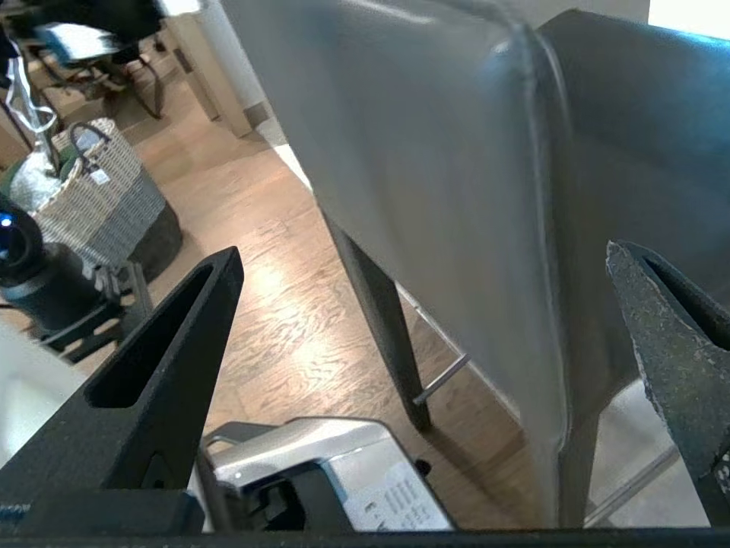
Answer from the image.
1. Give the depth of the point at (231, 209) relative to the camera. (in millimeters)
1645 millimeters
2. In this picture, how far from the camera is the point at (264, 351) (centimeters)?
117 centimeters
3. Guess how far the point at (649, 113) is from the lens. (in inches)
17 inches
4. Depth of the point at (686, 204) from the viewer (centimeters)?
35 centimeters
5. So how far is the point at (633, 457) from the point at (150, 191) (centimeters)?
137 centimeters
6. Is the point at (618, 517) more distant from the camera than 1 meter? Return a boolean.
false
